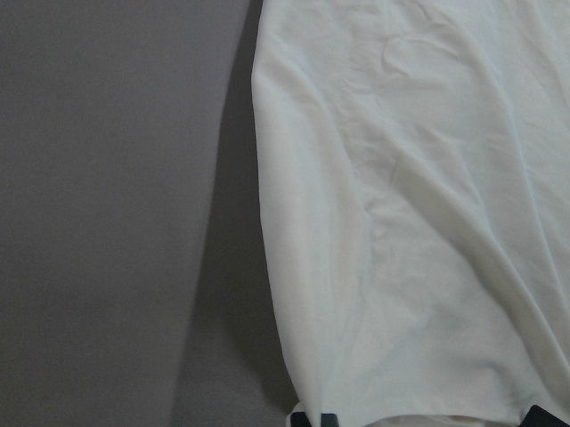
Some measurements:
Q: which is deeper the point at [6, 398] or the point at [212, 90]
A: point at [212, 90]
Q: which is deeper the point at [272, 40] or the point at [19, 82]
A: point at [272, 40]
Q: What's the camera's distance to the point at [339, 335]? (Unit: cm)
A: 20.0
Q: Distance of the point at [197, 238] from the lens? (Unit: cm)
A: 21.0
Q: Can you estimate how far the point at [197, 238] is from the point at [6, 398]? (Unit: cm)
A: 10.4
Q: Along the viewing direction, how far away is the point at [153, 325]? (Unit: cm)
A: 19.7
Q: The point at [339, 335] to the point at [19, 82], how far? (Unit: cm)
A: 19.5
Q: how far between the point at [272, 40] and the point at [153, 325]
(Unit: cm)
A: 16.8
